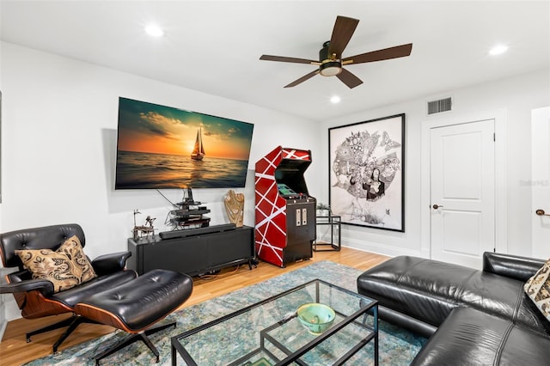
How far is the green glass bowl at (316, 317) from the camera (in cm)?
166.6
